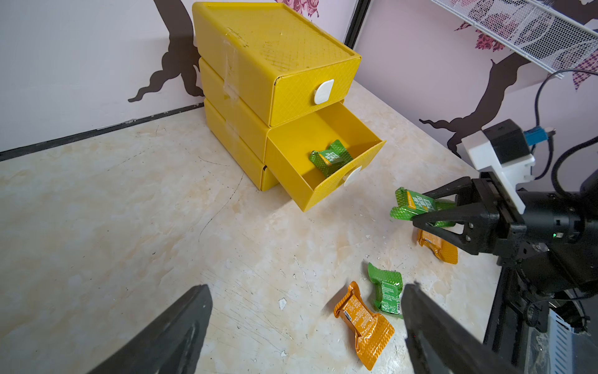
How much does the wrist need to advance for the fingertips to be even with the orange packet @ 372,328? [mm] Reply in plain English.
The forward offset of the orange packet @ 372,328 from the gripper's fingertips along the tool axis is 117 millimeters.
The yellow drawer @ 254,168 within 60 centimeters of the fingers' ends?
Yes
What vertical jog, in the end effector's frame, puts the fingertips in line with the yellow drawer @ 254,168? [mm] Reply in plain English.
The up/down offset of the yellow drawer @ 254,168 from the tool axis, in the gripper's own frame, is 64 millimeters down.
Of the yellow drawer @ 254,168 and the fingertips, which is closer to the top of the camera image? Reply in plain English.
The yellow drawer @ 254,168 is nearer the top of the camera image than the fingertips.
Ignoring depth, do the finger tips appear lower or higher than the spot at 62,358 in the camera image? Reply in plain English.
In the camera image, the finger tips appear higher than the spot at 62,358.
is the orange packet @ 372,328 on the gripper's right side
Yes
